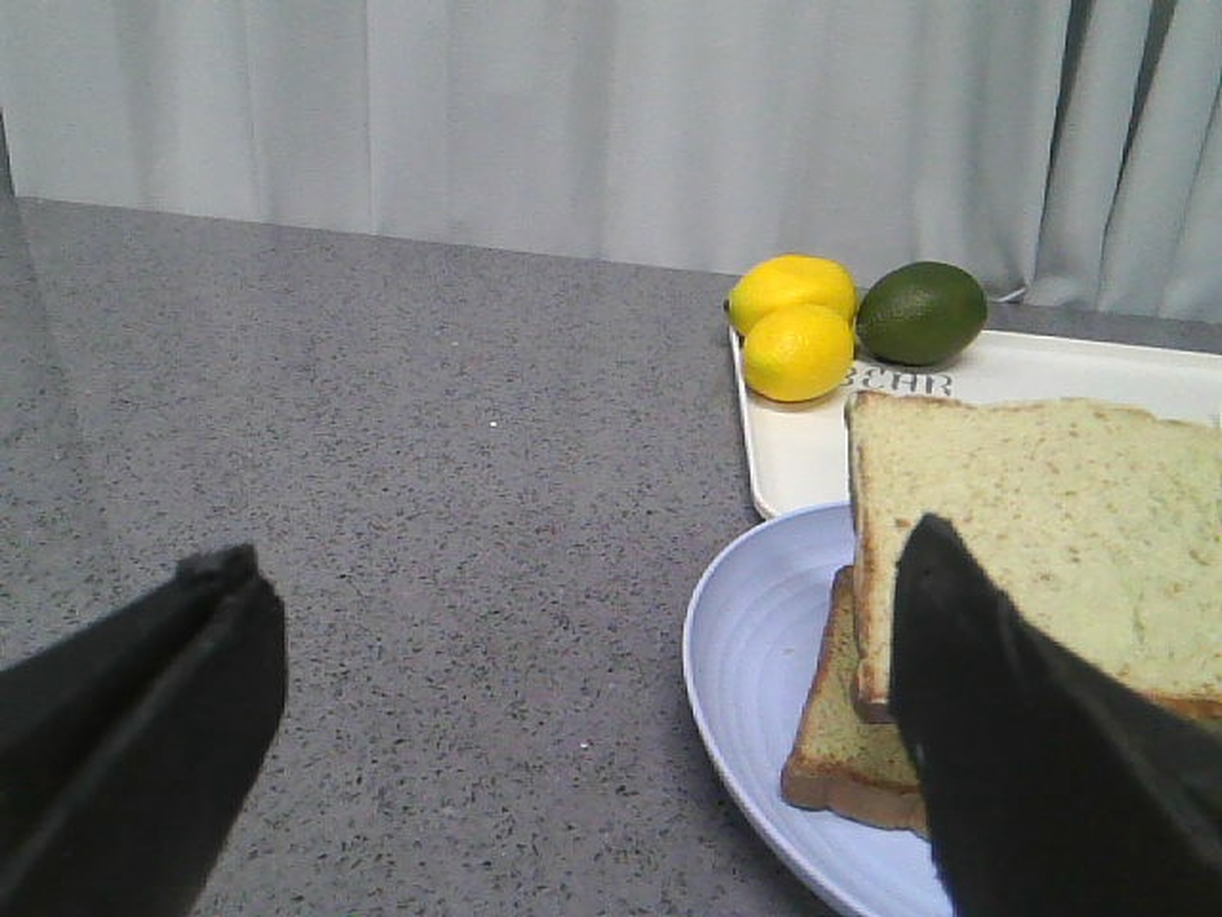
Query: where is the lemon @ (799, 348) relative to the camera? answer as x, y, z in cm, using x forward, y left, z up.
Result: [53.8, -10.7, 3.9]
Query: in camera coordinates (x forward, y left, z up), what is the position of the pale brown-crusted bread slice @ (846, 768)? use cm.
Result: [30.3, -7.5, -11.3]
